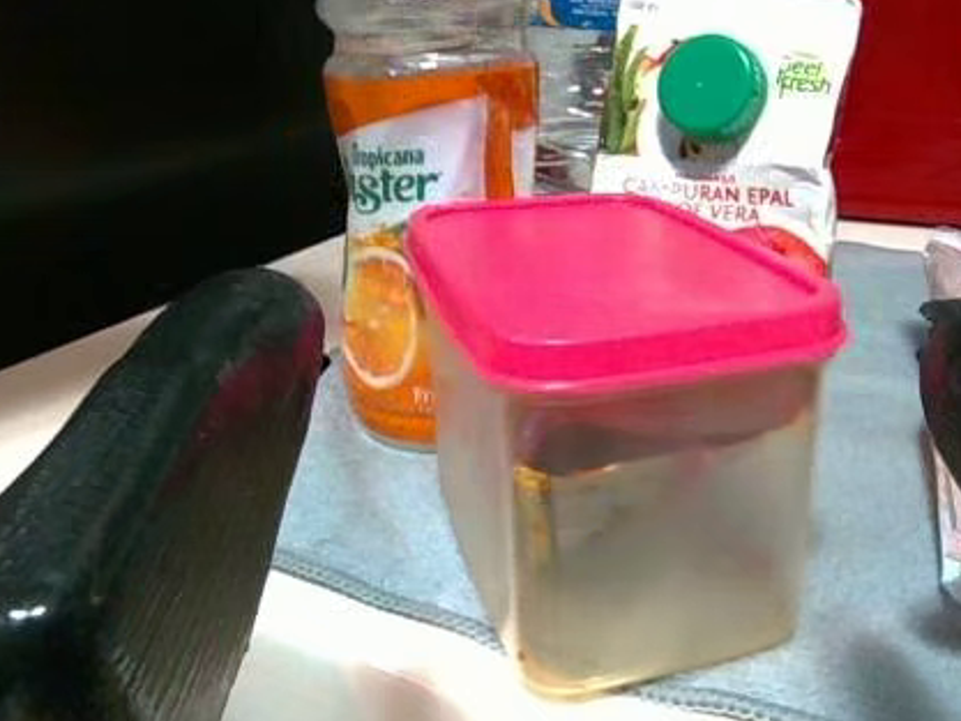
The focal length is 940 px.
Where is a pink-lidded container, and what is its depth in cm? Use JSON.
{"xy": [621, 443], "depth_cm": 15.7}
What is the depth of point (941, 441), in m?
0.10
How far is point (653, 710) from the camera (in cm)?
16.2
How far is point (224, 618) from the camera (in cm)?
7.4
